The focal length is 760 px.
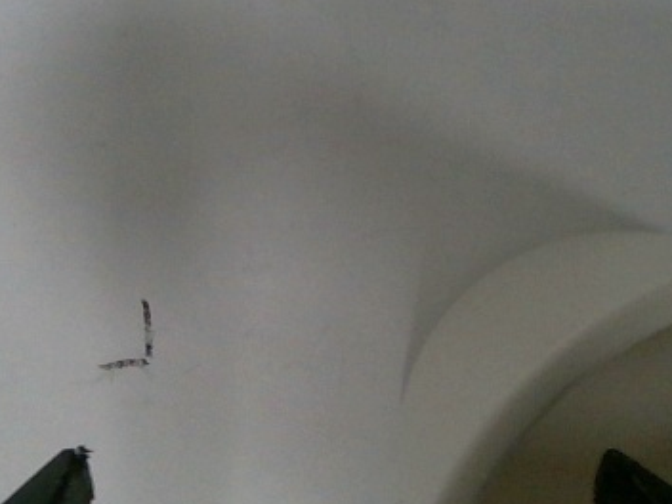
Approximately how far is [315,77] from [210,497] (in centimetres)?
9.3

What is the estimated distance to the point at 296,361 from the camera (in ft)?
0.531

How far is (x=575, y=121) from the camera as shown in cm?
16.1

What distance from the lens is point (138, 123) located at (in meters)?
0.159

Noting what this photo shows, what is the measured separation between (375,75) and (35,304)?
3.43 inches

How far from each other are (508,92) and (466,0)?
0.020 meters

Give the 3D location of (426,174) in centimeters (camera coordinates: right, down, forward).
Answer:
(1.8, -1.6, 16.1)

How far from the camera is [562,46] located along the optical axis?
0.160 m

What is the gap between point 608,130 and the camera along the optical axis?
161 mm

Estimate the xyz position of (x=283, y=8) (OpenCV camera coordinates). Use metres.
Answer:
(-0.011, -0.050, 0.158)

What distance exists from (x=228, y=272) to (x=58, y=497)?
8.2 centimetres

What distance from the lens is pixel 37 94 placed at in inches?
6.24

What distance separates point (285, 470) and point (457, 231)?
0.063 meters

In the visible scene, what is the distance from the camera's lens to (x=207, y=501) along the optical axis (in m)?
0.164

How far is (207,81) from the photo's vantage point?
0.521ft

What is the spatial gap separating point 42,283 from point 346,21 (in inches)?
3.34

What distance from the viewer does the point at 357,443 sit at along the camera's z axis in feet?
0.536

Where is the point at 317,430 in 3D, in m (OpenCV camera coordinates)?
(-0.004, 0.038, 0.163)
